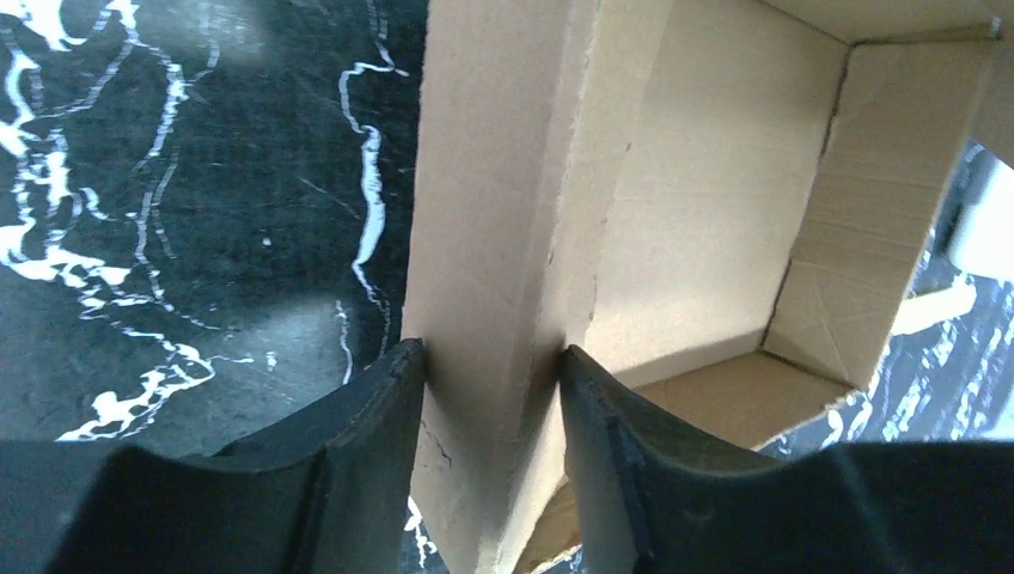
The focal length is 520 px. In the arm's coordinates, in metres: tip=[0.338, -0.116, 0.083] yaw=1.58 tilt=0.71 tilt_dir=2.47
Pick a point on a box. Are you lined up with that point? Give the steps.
Box: pixel (688, 152)
Spot straight below the gripper: (489, 353)
Error right in the image ~ 0.122 m
Error up in the image ~ 0.048 m
Image right, in the arm's axes = (cos(yaw), sin(yaw)) = (cos(1.58), sin(1.58)) = (-0.009, 1.000)
Image up, in the arm's axes = (-sin(yaw), cos(yaw)) = (-1.000, -0.009)
Move = error right * image right + error up * image up = 0.122 * (-0.009, 1.000) + 0.048 * (-1.000, -0.009) = (-0.049, 0.122) m
New position = tip + move = (0.338, -0.116) + (-0.049, 0.122) = (0.289, 0.006) m
Distance to move = sqrt((-0.049)**2 + 0.122**2) = 0.131 m
Lined up (within 0.02 m)? 0.131 >= 0.02, so no
